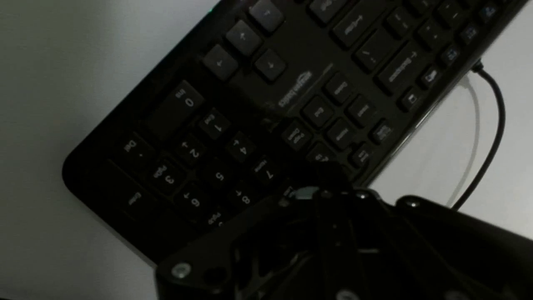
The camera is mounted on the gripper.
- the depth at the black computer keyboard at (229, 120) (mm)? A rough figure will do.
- About 168 millimeters
